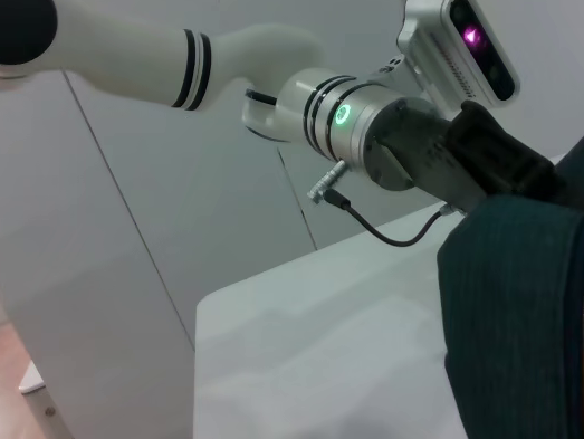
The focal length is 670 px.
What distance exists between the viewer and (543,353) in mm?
226

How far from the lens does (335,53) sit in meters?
1.484

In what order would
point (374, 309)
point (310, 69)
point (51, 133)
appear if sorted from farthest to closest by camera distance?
point (51, 133), point (374, 309), point (310, 69)

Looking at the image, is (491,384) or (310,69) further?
(310,69)

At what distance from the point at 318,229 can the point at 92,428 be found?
805 millimetres

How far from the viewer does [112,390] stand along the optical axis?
1769mm

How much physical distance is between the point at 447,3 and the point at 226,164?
3.819 feet

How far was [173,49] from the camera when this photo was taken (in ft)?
1.557

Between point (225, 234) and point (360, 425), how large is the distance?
1167 millimetres

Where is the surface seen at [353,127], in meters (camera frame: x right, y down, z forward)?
(0.037, -0.055, 0.402)

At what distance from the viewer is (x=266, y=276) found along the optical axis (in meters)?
0.804

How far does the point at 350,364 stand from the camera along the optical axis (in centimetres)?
55.5

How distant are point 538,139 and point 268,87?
0.716 m

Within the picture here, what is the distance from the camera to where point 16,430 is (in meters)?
2.216

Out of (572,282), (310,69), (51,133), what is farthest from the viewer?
(51,133)

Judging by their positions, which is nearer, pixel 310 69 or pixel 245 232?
pixel 310 69

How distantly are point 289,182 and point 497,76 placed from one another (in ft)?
3.734

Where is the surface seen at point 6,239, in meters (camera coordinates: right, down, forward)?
(-0.663, 0.046, 1.611)

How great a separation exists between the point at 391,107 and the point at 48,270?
141.6cm

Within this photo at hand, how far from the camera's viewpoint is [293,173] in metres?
1.573

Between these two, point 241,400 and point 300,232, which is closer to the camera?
point 241,400

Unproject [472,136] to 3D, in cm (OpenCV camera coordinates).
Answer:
(8.3, -3.8, 30.7)

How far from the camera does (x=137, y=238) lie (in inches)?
63.87
